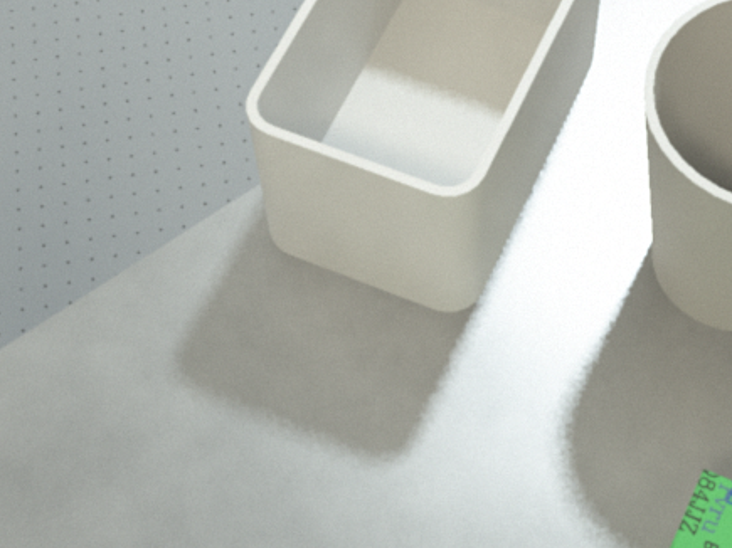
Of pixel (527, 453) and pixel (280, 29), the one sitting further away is pixel (280, 29).
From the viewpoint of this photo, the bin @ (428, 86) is 586 millimetres away.
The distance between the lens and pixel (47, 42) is 609 millimetres.
